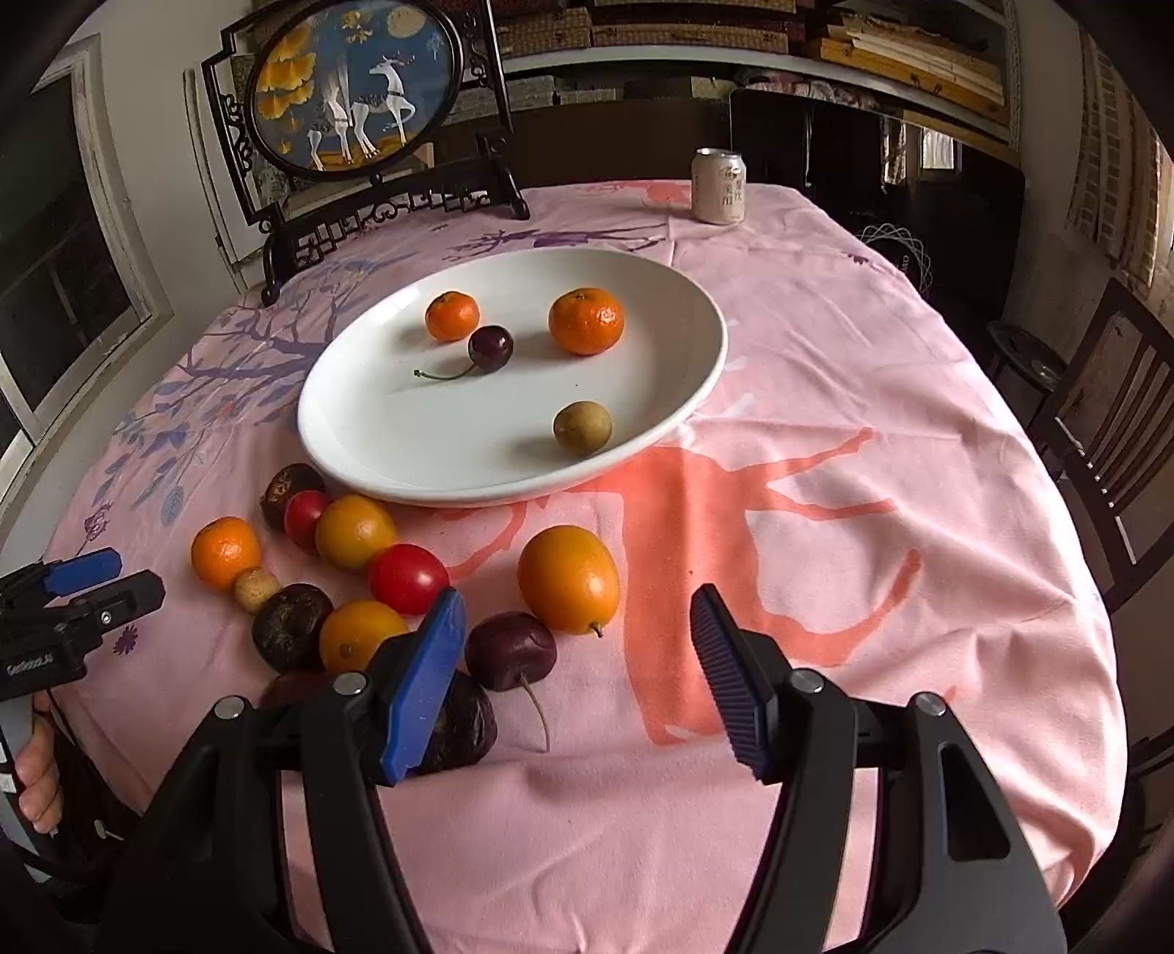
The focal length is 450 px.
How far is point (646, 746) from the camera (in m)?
0.130
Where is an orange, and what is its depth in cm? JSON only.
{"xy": [585, 316], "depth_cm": 24.6}
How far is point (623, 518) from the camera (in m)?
0.194
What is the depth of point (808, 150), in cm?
209.9
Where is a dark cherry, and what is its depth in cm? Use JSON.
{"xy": [491, 346], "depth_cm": 25.3}
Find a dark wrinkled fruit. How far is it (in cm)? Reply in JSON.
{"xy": [287, 627], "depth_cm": 14.9}
